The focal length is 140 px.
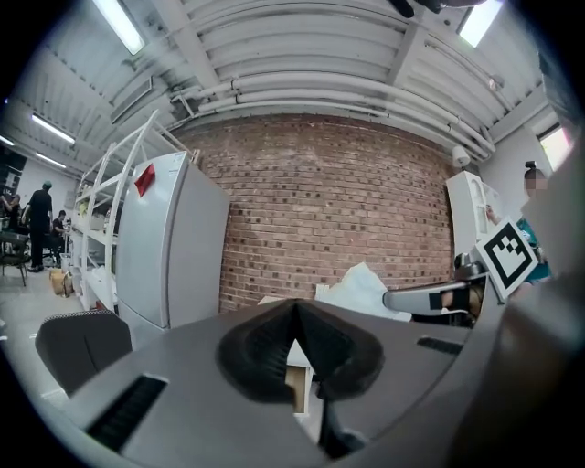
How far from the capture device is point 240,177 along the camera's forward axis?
43.63 inches

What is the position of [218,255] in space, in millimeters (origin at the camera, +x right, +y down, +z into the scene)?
(-530, 154, 898)

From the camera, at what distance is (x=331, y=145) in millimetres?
1107

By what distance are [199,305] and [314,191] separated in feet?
3.718

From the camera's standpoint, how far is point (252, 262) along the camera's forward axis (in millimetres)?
1006

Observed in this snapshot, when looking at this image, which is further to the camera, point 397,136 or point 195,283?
point 397,136

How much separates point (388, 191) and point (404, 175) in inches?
11.35

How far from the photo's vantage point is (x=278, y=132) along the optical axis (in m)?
1.156

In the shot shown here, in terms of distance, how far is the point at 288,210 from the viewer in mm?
1045

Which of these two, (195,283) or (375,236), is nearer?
(195,283)

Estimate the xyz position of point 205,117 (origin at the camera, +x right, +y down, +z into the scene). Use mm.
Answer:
(-1116, -1484, 1259)

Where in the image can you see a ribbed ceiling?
[301,36]

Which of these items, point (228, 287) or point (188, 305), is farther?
point (228, 287)

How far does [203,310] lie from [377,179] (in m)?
1.645

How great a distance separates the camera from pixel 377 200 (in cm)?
101.7

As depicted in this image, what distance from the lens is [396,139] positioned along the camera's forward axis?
3.599ft

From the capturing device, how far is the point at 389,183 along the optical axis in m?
1.031

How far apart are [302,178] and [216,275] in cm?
98.8
